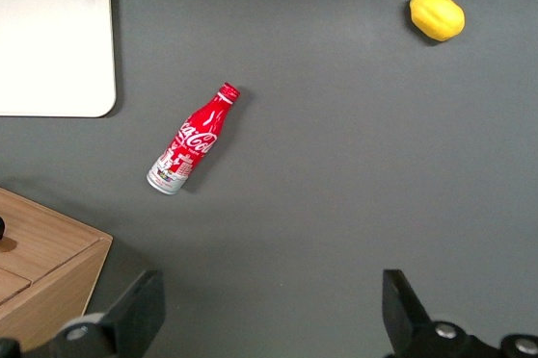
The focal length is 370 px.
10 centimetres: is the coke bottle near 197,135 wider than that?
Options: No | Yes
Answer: No
